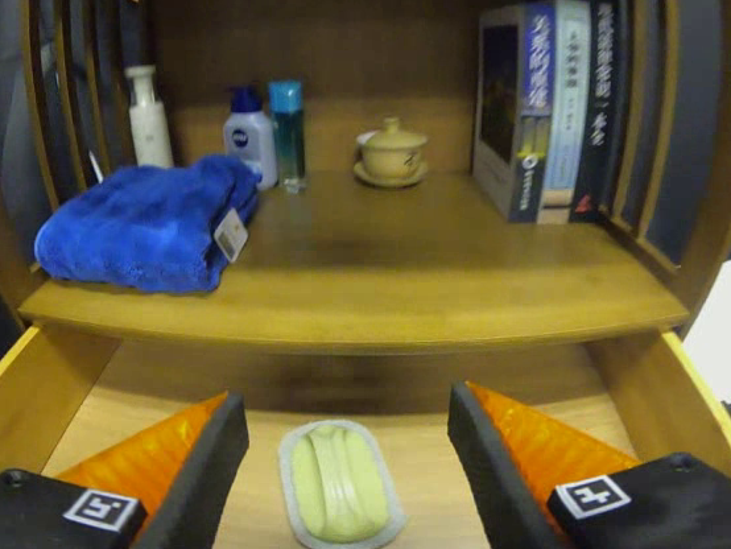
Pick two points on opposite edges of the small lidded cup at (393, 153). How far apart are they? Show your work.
True span ≈ 8.1 cm
Edge pixels: (355, 153), (422, 153)
Span in pixels = 422 − 355 = 67 px
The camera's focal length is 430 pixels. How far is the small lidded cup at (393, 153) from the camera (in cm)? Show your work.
Distance from the camera = focal length × true span / span in pixels = 430 × 8.1 / 67 = 52.0 cm
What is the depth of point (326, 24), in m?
0.512
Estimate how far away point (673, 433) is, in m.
0.208
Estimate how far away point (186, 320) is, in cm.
28.9
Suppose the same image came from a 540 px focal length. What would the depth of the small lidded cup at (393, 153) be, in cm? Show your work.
Distance from the camera = focal length × true span / span in pixels = 540 × 8.1 / 67 = 65.3 cm
